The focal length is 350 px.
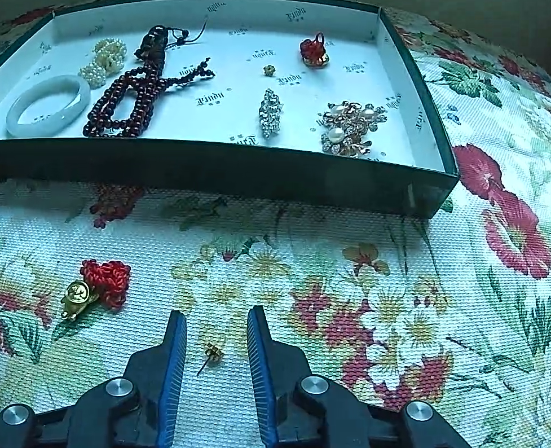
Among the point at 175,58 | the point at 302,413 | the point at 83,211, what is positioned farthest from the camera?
the point at 175,58

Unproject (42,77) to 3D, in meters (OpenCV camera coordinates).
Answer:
(-0.199, -0.134, 0.234)

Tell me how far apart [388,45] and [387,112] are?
0.07 meters

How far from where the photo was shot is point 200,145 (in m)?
0.14

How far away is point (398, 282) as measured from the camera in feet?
0.50

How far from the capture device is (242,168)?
15.3 centimetres

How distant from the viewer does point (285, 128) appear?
0.658ft

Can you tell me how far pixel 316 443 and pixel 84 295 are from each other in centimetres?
11.3

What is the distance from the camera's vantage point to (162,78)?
0.21 meters

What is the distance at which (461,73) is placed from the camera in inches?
10.93

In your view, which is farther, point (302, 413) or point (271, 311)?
point (271, 311)

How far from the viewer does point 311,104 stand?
0.709 feet

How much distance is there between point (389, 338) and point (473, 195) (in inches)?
4.33

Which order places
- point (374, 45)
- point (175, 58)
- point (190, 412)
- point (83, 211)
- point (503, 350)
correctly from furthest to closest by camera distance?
point (374, 45)
point (175, 58)
point (83, 211)
point (503, 350)
point (190, 412)

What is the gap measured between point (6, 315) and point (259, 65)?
23.3 cm

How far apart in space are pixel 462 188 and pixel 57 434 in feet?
0.73

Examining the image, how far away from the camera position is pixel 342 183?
6.09 inches

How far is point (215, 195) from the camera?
0.561 ft

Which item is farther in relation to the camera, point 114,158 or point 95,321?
point 114,158

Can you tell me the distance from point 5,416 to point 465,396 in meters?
0.17

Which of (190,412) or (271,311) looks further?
(271,311)

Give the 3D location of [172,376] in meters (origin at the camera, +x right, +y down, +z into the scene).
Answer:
(-0.026, 0.040, 0.082)
